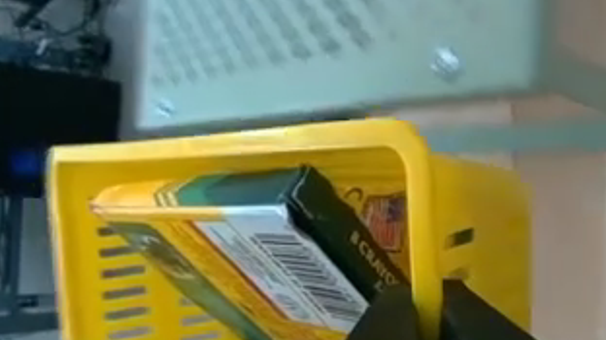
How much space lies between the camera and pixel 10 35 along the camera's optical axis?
3.174 metres

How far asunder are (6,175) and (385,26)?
97.36 inches

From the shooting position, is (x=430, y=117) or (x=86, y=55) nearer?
(x=430, y=117)

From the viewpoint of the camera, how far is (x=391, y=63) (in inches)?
7.86

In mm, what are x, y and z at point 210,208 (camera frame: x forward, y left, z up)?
(129, 18, -8)

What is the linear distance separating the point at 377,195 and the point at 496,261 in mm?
27

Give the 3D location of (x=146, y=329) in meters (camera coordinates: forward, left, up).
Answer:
(0.181, 0.044, -0.045)

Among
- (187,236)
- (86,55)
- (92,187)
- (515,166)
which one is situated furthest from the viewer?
(86,55)

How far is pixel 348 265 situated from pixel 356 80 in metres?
0.108

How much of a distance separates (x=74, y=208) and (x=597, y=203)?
23.8 centimetres

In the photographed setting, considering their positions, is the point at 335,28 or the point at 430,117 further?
the point at 430,117

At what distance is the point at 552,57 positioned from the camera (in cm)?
16.1

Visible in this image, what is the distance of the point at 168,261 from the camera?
0.541ft

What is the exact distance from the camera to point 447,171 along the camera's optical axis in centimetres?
10.6

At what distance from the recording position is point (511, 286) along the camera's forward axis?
0.128 m

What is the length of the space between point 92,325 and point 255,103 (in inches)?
4.37

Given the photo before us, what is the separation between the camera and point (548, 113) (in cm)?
31.9

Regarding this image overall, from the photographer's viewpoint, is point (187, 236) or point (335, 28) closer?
point (187, 236)

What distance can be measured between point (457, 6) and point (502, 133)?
0.174 m

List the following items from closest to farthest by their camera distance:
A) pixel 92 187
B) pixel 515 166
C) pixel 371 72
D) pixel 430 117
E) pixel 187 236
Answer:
pixel 187 236 < pixel 92 187 < pixel 371 72 < pixel 515 166 < pixel 430 117

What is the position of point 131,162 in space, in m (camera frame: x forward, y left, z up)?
(0.154, 0.040, 0.002)

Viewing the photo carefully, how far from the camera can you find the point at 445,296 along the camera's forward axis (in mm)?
96

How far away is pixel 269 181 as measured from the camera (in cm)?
12.3
